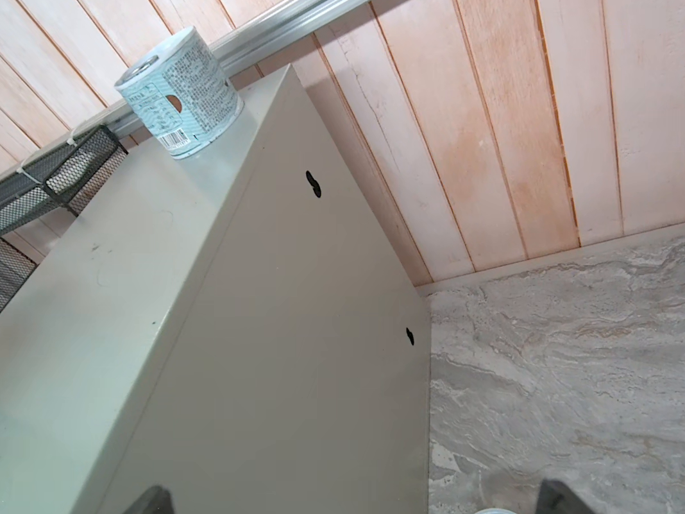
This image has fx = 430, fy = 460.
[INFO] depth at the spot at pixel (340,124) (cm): 51.4
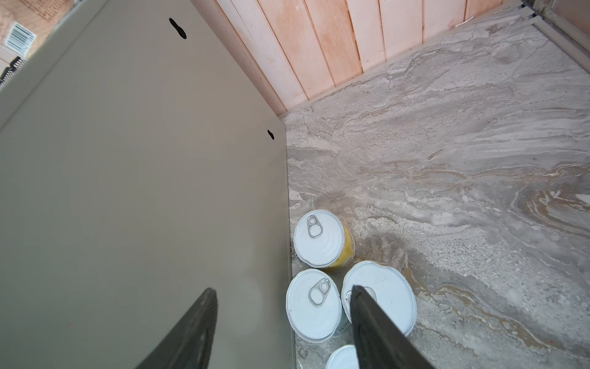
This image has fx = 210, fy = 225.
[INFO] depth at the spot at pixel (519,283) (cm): 21.8
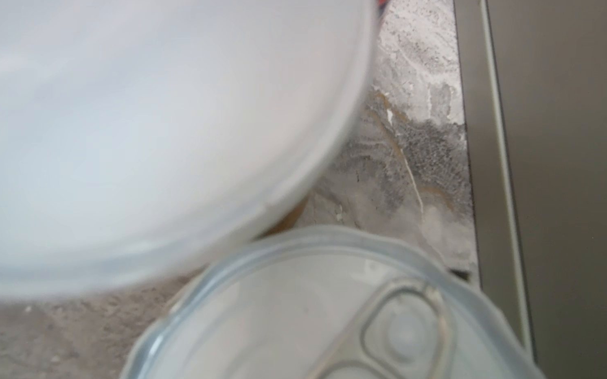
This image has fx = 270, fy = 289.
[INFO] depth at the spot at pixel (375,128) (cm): 13.0
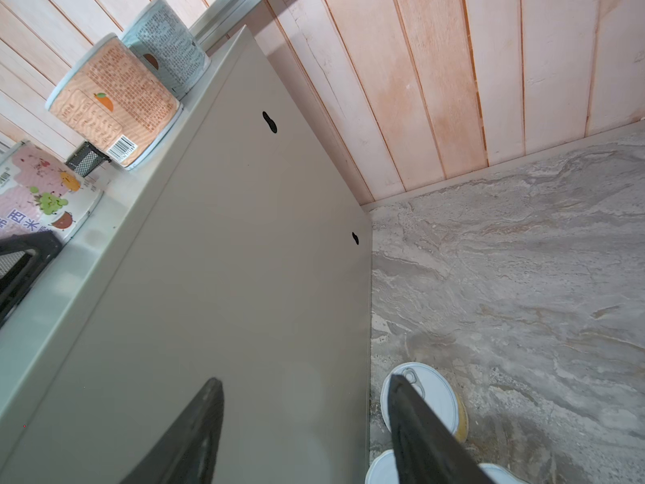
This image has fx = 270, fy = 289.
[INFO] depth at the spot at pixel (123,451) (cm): 12.2
